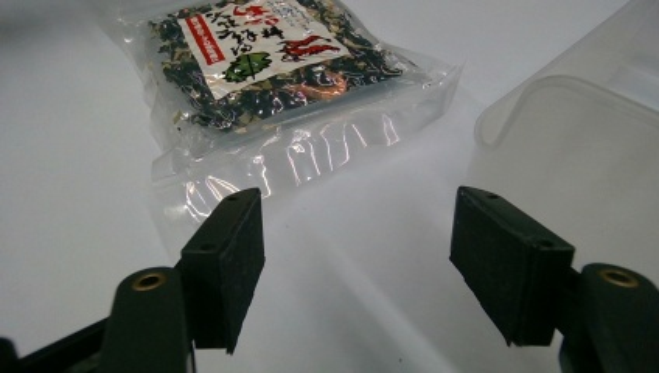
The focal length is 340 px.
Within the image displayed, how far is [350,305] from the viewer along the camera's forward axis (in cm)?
14.8

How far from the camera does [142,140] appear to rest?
21.8 centimetres

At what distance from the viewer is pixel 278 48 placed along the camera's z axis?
24.0 centimetres

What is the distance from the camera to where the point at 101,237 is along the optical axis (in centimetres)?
17.6

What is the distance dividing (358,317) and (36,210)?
18.7 centimetres

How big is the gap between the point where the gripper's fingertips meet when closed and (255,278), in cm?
4.0

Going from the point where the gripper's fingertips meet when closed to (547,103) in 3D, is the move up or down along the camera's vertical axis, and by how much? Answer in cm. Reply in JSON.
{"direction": "up", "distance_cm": 3.8}

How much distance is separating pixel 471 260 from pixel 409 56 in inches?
8.08

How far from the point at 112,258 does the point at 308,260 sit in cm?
9.9

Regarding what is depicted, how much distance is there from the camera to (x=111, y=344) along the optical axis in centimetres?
5.1

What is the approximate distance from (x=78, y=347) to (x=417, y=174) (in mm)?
164

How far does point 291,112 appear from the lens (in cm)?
21.0

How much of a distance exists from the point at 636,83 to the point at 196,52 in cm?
30.4

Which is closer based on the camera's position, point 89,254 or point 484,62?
point 89,254

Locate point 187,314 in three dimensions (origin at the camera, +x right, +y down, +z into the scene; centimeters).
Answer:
(-2.6, 2.4, 6.2)

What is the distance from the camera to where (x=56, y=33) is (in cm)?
31.0

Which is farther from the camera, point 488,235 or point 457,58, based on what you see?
point 457,58

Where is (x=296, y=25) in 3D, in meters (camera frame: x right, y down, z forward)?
(-0.025, -0.124, 0.260)

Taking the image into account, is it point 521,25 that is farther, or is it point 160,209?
point 521,25

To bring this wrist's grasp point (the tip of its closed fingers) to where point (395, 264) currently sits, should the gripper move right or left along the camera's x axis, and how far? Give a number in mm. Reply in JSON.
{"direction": "right", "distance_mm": 22}

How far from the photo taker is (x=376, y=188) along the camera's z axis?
185mm

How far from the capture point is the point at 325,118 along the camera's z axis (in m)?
0.22

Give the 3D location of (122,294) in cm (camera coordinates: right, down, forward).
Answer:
(-3.8, 2.0, 6.2)

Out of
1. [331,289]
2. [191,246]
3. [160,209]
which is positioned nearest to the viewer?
[191,246]

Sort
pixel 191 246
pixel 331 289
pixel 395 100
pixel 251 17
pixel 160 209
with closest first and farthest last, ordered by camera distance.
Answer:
1. pixel 191 246
2. pixel 331 289
3. pixel 160 209
4. pixel 395 100
5. pixel 251 17

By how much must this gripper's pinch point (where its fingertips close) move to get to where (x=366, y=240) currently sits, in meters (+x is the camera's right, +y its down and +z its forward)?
(0.009, 0.020, 0.054)
